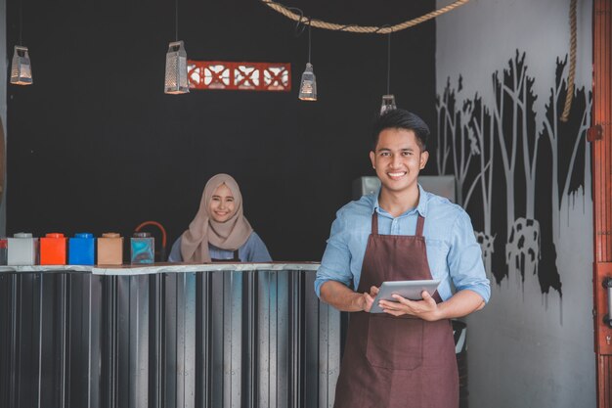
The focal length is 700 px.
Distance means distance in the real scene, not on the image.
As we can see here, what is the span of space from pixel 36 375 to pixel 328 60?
12.4 feet

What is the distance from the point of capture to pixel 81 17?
18.9 ft

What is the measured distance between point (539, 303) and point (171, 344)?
1.97 metres

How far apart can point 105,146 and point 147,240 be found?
273 cm

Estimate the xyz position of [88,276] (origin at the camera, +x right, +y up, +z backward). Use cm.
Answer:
(-98, -32, -313)

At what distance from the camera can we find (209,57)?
591 cm

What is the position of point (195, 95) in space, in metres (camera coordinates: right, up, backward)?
(-0.94, 0.92, -5.92)

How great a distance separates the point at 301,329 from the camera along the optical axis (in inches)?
129

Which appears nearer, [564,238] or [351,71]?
[564,238]

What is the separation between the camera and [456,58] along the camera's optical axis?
5.46 meters

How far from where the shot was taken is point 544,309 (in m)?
3.71

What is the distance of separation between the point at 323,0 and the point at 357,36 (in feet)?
1.40

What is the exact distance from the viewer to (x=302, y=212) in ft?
19.8

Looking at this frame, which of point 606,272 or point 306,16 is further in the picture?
point 306,16

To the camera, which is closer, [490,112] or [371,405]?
[371,405]

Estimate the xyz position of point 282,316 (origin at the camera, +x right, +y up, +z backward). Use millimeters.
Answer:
(-112, -524, -3250)

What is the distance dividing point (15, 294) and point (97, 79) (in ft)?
10.0

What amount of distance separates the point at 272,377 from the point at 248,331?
9.8 inches

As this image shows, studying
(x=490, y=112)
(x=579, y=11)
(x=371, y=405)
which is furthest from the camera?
(x=490, y=112)

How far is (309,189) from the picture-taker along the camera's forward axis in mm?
6035

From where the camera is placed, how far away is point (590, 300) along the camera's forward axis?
3229mm

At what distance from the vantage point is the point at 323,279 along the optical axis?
232 centimetres

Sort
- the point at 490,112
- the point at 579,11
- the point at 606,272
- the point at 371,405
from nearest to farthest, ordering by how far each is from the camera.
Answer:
the point at 371,405 < the point at 606,272 < the point at 579,11 < the point at 490,112
